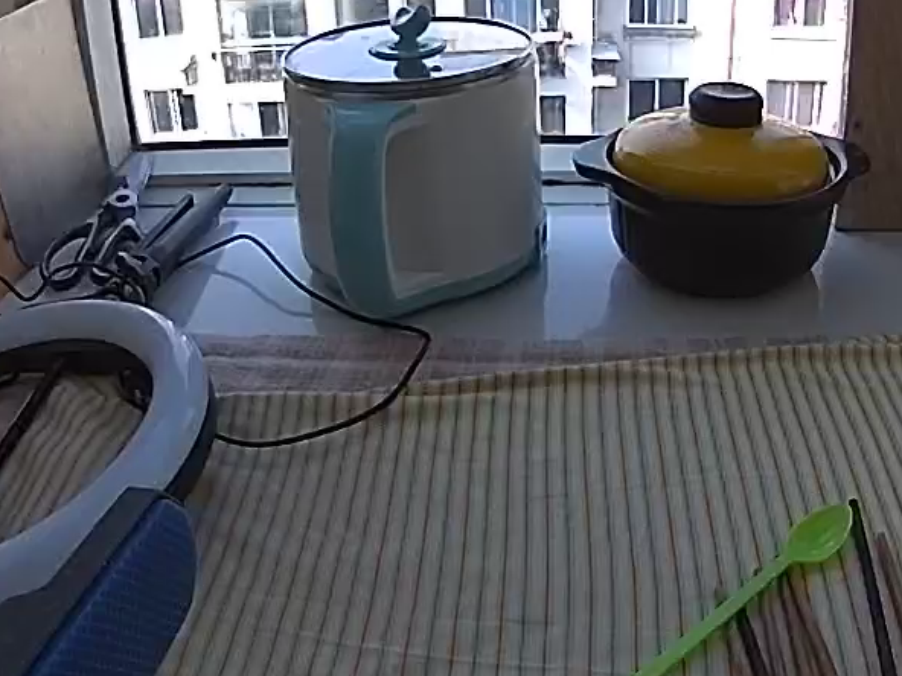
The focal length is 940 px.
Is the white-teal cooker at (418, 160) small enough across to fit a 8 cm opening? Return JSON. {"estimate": false}
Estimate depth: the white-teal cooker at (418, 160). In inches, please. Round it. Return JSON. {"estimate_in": 21}
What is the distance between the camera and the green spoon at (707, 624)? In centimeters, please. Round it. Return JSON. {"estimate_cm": 35}
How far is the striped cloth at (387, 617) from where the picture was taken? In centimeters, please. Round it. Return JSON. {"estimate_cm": 36}
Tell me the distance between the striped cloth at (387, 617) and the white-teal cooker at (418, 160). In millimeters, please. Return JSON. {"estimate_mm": 263}
